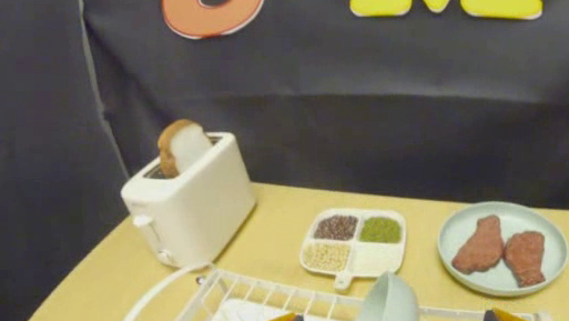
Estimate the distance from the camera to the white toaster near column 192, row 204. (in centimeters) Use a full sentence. In camera coordinates, the white toaster near column 192, row 204 has a depth of 52.2 centimetres.
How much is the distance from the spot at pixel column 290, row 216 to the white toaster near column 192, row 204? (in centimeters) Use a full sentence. The estimated distance from the white toaster near column 192, row 204 to the spot at pixel column 290, row 216 is 21.5 centimetres.
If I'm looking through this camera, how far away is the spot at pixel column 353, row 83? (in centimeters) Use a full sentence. From the lens, the spot at pixel column 353, row 83 is about 67.6 centimetres away.
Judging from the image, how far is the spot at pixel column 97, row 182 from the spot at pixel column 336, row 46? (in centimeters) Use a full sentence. Going straight from the spot at pixel column 97, row 182 to the spot at pixel column 336, row 46 covers 79.1 centimetres.
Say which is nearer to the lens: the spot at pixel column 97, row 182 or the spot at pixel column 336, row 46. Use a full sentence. Checking the spot at pixel column 97, row 182 against the spot at pixel column 336, row 46, the one with less depth is the spot at pixel column 336, row 46.
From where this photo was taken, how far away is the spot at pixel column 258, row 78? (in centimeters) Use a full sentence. Relative to the camera, the spot at pixel column 258, row 78 sits at a depth of 74.8 centimetres.
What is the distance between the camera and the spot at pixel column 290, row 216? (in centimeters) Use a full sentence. From the lens, the spot at pixel column 290, row 216 is about 67.0 centimetres away.
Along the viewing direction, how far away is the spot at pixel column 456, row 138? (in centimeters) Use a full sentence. In this image, the depth of the spot at pixel column 456, row 138 is roughly 63.8 centimetres.
